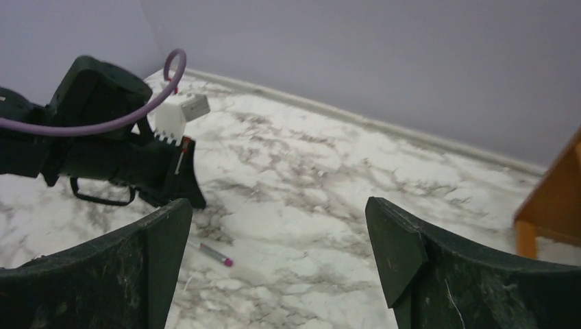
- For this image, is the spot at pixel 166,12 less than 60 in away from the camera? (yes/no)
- yes
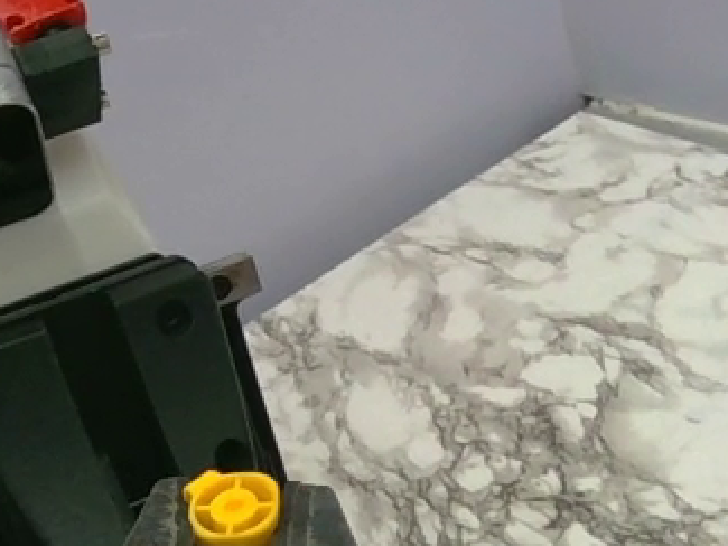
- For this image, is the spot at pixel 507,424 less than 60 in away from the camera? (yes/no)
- yes
